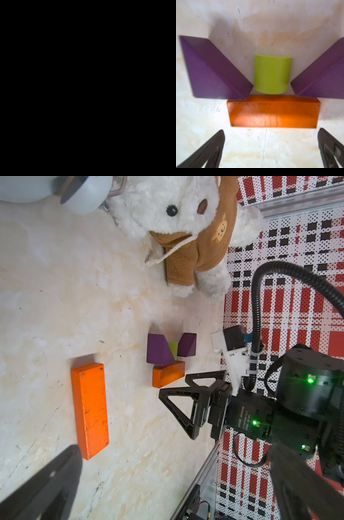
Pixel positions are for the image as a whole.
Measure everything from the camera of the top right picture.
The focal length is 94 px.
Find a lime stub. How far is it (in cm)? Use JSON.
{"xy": [272, 74], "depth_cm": 8.0}
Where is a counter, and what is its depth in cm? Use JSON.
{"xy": [279, 21], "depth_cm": 8.4}
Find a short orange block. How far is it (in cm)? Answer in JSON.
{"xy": [273, 112], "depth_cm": 9.4}
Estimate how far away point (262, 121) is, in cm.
9.7
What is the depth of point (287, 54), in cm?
9.2
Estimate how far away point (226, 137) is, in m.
0.123
